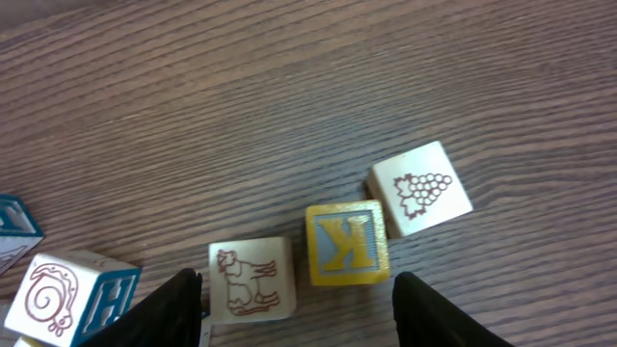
Up-down offset from the TCP line to the swirl cube located at (48, 293), per the wrist camera? -> down: 1.0 inches
Quick one: fingertip distance to the yellow cube located at (347, 244)? -> 1.2 inches
Could you estimate how far the swirl cube located at (48, 293) is from the camera? -> 4.9 inches
